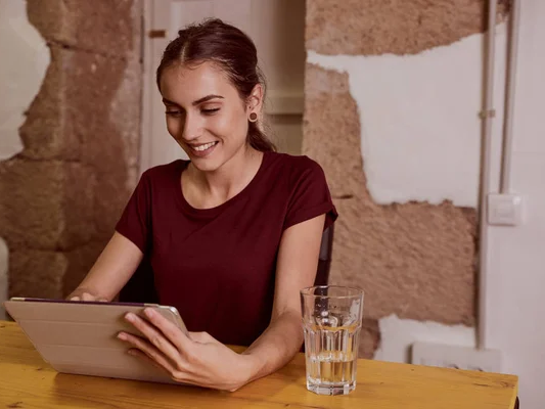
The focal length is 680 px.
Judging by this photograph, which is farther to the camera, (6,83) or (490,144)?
(6,83)

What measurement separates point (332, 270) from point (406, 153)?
41cm

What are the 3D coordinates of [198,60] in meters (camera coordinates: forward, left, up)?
(1.40, 0.15, 0.30)

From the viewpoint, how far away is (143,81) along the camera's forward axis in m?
2.64

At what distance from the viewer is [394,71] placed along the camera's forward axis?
1.98 metres

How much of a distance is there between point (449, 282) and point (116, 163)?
130 cm

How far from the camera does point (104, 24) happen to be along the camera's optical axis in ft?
7.95

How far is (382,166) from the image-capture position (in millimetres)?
2009

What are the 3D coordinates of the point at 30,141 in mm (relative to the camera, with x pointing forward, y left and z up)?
(2274, 811, 211)

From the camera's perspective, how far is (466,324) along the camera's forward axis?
6.47 feet

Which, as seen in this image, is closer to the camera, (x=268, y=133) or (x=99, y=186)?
(x=268, y=133)

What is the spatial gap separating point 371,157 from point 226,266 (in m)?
0.74

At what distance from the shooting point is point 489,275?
6.36 feet

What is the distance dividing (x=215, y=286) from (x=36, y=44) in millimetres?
1241

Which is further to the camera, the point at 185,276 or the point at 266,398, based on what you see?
the point at 185,276

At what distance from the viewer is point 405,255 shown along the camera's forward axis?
2.00 m

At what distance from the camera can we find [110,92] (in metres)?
2.49

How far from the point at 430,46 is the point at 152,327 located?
136cm

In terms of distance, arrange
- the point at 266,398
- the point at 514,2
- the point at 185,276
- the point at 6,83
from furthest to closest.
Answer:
the point at 6,83 > the point at 514,2 > the point at 185,276 > the point at 266,398

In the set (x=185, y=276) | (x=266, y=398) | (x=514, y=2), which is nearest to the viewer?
(x=266, y=398)

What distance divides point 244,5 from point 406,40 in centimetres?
75

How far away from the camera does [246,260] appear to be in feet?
4.74

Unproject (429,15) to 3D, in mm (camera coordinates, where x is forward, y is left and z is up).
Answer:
(1934, -448, 536)
